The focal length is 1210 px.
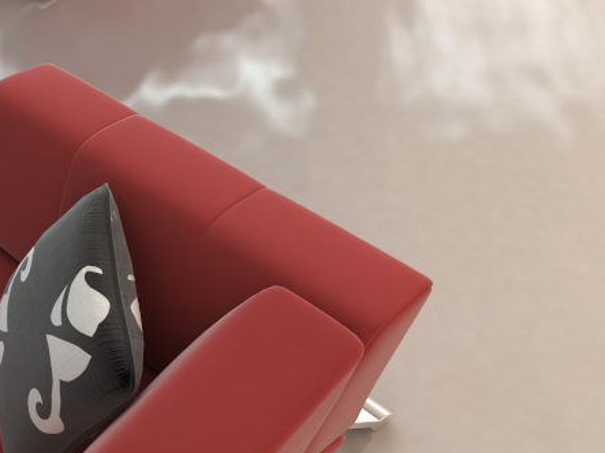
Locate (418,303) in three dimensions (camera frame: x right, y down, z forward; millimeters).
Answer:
(179, 120, 1927)

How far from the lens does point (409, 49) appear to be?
126 inches

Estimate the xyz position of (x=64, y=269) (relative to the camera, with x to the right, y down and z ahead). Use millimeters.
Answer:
(-389, 71, 1961)

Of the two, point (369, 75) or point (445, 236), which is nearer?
point (445, 236)

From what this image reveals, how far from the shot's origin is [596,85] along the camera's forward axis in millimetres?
3125

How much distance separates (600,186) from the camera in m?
2.94

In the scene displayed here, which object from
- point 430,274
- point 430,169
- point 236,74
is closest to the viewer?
point 430,274

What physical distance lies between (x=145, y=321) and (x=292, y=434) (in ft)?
1.57

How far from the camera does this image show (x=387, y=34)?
10.6 ft

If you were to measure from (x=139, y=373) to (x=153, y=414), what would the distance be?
111mm

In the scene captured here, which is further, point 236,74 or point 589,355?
point 236,74

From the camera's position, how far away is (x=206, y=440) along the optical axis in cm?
173

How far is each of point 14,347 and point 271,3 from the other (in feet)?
5.17

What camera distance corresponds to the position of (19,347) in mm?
2014

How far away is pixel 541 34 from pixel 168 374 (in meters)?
1.78

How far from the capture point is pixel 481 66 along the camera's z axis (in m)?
3.17

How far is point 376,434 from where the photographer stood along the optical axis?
2.55 metres

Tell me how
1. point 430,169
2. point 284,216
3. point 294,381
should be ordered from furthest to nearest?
point 430,169, point 284,216, point 294,381

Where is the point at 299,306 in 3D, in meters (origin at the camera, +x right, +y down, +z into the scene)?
(-0.01, 0.12, 1.87)

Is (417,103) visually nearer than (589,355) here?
No

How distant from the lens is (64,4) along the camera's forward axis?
3.33 meters

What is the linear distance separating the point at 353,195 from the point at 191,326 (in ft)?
3.09

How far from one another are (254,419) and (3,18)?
6.31ft
